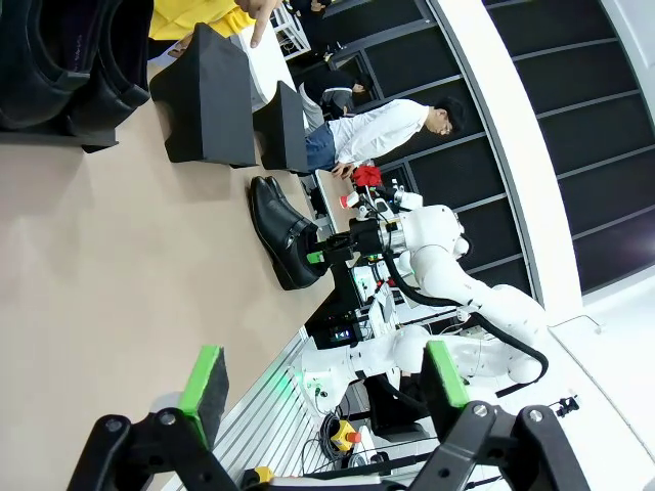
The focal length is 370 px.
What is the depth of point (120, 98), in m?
0.254
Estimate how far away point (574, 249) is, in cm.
398.4
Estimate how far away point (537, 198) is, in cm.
396.9
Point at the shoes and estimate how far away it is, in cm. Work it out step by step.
Location: (276, 220)
Endpoints: (262, 177), (312, 283)
Size in pixels = sqrt((312 - 262)^2 + (283 - 177)^2) = 117 px
Physical size ≈ 26.2 cm
Distance = focal length * physical size / size in pixels = 370 * 26.2 / 117 = 82.9 cm
